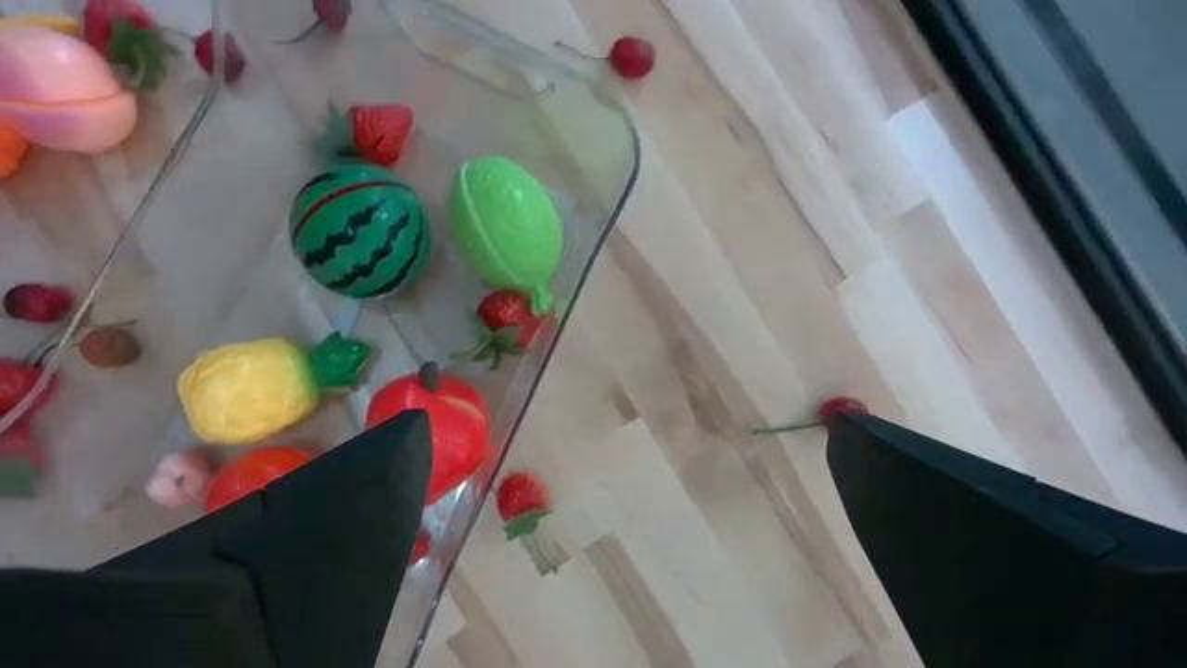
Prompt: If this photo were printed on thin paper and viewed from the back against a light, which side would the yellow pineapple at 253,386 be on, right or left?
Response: right

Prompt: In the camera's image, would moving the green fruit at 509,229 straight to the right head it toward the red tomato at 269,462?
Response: no

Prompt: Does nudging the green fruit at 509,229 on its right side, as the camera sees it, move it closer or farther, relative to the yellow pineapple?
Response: closer

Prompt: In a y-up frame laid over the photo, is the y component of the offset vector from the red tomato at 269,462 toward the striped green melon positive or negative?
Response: positive

